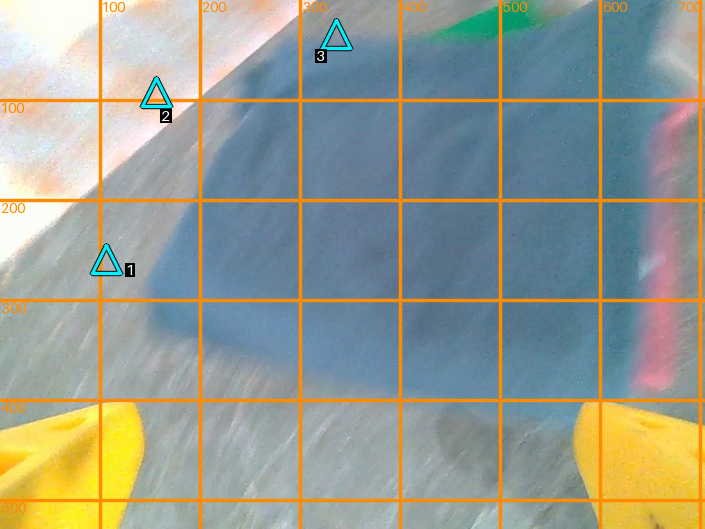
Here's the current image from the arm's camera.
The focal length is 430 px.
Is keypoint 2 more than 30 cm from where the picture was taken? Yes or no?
Yes
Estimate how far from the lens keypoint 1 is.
Approx. 40.2 cm
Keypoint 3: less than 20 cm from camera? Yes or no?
No
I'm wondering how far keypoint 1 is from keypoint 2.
Approx. 16.6 cm
